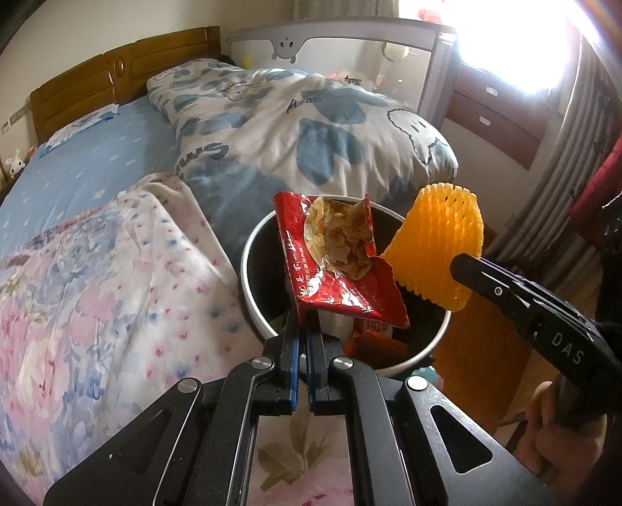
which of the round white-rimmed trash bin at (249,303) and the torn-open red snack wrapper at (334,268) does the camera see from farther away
That's the round white-rimmed trash bin.
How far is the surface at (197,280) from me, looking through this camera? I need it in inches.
Its depth is about 8.1 inches.
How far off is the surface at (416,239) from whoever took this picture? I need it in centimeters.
14.2 centimeters or so.
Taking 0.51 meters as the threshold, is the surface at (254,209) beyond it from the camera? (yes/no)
no
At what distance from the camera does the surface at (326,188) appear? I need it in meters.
It's about 0.309 meters away.
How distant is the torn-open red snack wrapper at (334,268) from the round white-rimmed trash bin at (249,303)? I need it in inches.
The distance is about 3.4 inches.
